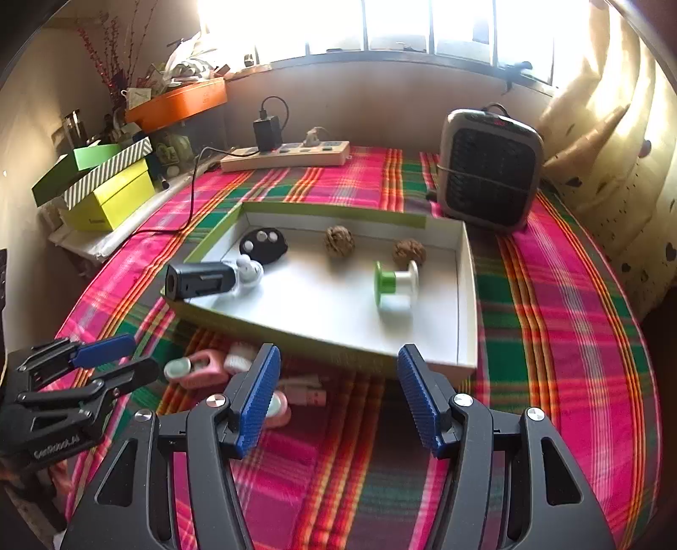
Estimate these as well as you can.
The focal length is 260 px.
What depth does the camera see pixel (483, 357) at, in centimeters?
Roughly 16.5 cm.
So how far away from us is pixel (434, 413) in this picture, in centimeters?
Roughly 7.0 cm.
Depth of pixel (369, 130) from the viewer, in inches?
Roughly 20.0 in.
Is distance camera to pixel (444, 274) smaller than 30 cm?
Yes.
